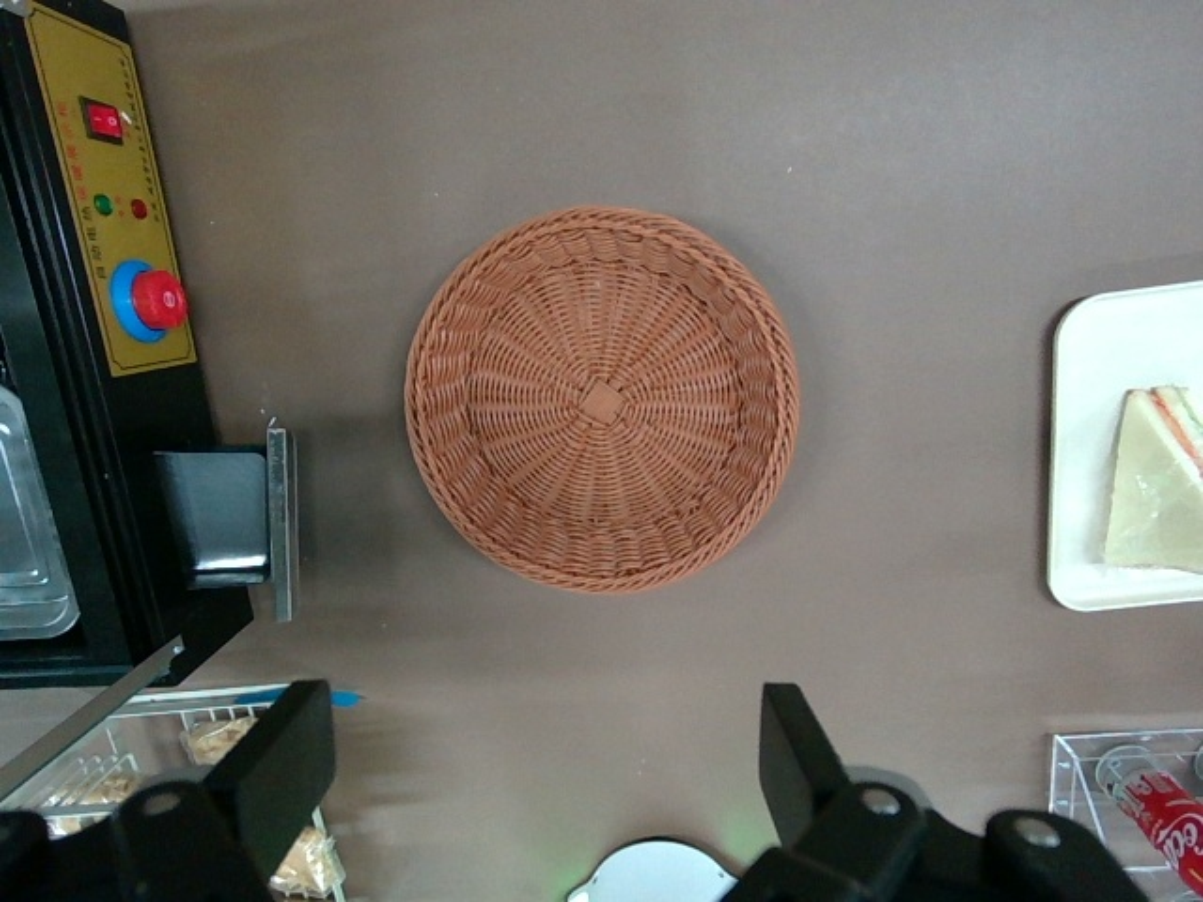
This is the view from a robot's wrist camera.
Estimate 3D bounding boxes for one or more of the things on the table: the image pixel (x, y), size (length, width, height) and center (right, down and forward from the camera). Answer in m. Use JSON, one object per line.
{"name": "round wicker basket", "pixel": [598, 399], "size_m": [0.284, 0.282, 0.059], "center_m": [-0.002, -0.035, 0.567]}

